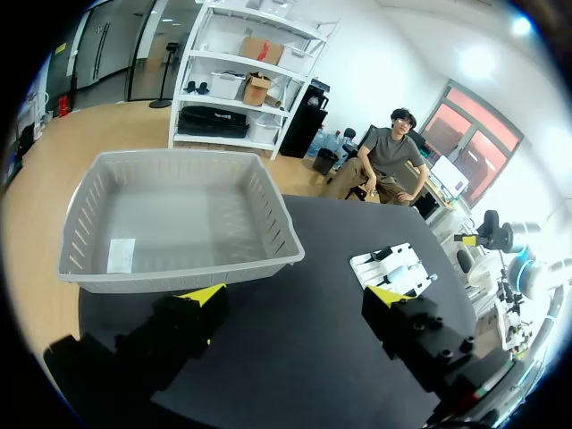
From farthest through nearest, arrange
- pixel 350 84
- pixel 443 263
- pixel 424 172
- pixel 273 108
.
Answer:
pixel 350 84
pixel 273 108
pixel 424 172
pixel 443 263

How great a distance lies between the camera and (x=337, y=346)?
0.767 ft

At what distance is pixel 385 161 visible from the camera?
142.1cm

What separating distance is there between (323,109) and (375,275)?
2.171 meters

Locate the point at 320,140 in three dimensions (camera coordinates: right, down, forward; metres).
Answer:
(0.339, -1.019, 2.303)

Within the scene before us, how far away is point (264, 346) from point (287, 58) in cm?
191.6

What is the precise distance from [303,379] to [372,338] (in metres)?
0.149

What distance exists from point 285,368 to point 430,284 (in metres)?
0.507

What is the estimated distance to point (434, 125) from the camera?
7.450 ft

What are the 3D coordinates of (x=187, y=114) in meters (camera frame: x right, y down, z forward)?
(-1.027, -0.993, 1.385)

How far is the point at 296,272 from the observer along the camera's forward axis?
30.1 centimetres

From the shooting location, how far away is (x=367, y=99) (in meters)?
2.095

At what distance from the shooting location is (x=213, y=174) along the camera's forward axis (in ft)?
1.108

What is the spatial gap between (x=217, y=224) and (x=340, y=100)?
2.396 metres

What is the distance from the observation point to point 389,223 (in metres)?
0.568

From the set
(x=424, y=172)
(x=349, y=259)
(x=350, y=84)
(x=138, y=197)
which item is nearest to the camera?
(x=138, y=197)

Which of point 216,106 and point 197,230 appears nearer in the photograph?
point 197,230

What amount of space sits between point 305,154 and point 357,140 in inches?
38.41

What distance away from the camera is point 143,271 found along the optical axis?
0.192 m

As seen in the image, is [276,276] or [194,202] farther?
[194,202]

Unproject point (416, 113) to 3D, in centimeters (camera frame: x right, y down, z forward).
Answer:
(215.2, -184.0, 240.7)

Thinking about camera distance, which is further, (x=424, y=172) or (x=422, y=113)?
(x=422, y=113)

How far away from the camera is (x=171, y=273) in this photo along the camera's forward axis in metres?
0.163
